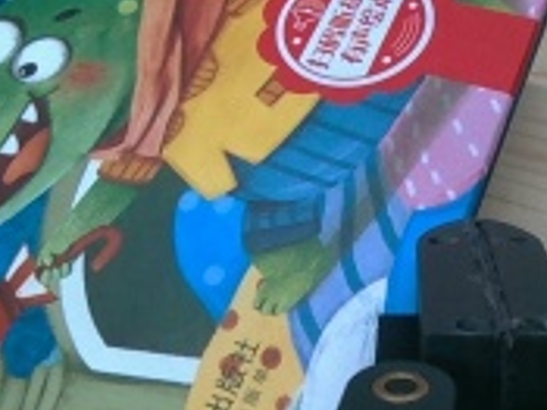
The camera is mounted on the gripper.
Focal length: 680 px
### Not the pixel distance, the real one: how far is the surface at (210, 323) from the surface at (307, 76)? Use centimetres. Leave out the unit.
6.9

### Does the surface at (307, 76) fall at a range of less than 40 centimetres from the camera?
yes

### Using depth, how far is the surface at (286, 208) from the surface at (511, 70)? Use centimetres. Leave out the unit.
6.5

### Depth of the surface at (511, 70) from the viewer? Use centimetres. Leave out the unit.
16.1

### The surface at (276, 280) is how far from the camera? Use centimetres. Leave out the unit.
14.4

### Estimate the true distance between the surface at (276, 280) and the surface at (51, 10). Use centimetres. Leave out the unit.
11.3

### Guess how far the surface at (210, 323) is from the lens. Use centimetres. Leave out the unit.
14.2

